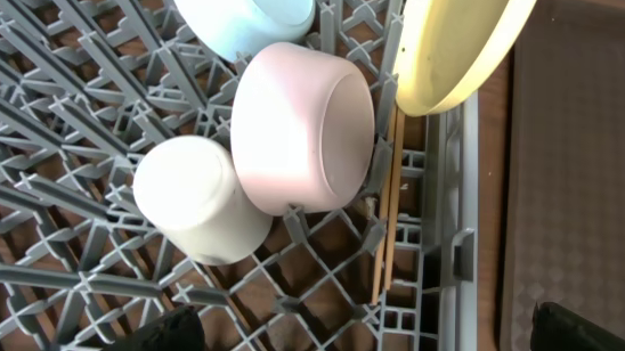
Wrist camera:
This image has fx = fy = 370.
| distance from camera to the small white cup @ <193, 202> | 0.21 meters |
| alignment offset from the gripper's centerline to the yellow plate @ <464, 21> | right by 0.08 meters and up by 0.07 meters |
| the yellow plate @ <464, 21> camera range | 0.28 meters |
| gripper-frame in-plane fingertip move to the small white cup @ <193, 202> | left by 0.09 meters and down by 0.02 meters |
